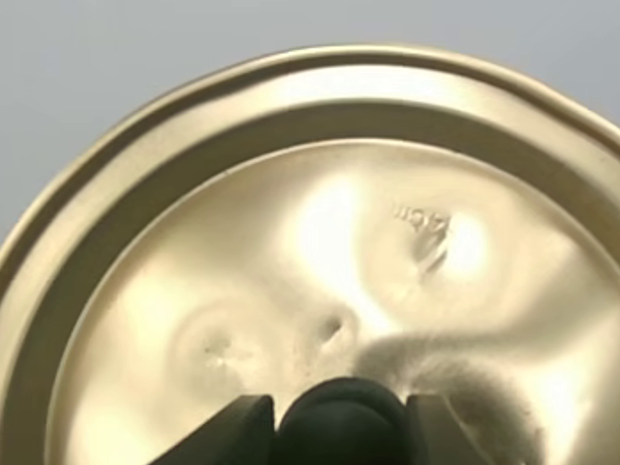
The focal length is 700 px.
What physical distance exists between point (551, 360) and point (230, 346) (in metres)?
0.070

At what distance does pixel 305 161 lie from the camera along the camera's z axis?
0.161 meters

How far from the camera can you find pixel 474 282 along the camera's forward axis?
149 millimetres

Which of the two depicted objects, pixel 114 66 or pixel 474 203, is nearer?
pixel 474 203

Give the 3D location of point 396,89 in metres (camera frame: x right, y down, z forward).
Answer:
(0.019, -0.031, 0.149)

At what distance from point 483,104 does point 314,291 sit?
0.055 metres

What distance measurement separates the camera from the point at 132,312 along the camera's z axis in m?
0.162

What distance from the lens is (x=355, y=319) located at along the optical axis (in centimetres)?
15.3

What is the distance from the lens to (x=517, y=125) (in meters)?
0.142

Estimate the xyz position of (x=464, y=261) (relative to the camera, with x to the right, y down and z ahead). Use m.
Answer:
(0.034, 0.006, 0.151)

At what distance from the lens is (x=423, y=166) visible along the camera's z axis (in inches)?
6.11

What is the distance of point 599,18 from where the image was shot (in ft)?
1.204

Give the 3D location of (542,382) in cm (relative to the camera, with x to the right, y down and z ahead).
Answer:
(5.0, 3.2, 14.3)

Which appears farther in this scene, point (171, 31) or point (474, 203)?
point (171, 31)

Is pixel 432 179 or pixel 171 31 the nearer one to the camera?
pixel 432 179

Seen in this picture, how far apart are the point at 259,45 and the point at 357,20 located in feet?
0.180

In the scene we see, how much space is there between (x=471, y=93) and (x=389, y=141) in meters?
0.022

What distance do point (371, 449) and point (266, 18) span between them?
0.308 meters

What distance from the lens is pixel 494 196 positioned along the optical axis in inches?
5.95

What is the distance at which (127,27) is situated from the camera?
1.261 feet
